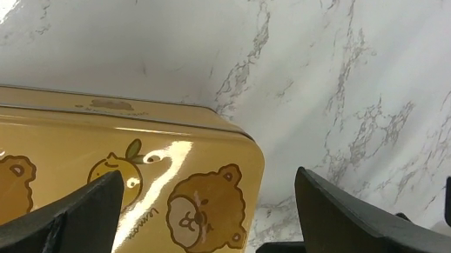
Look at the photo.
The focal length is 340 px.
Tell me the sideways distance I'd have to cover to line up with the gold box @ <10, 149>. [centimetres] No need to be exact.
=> Left by 9 centimetres
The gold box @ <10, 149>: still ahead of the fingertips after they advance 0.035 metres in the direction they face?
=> No
